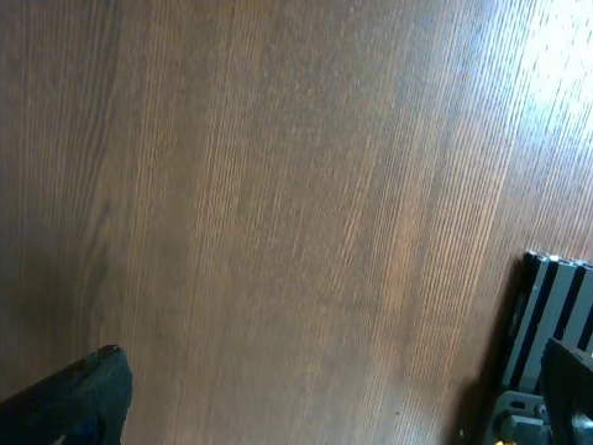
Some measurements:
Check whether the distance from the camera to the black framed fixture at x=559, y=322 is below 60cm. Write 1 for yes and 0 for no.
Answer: 1
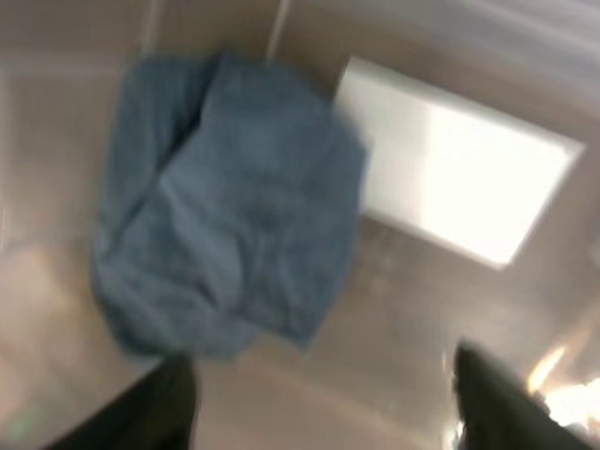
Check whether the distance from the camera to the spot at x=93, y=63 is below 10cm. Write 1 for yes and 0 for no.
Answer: 0
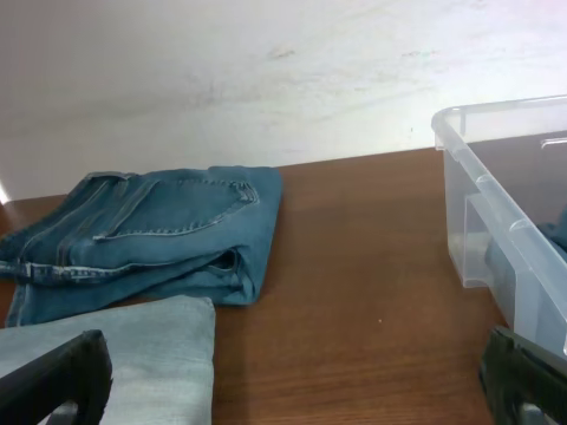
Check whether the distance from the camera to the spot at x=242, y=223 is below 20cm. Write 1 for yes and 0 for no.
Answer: 0
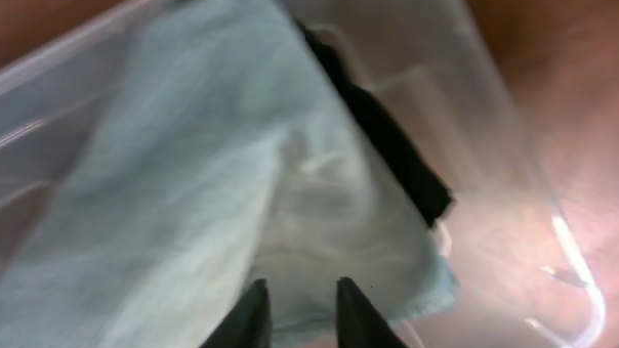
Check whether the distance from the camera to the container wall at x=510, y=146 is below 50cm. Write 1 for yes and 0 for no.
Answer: 1
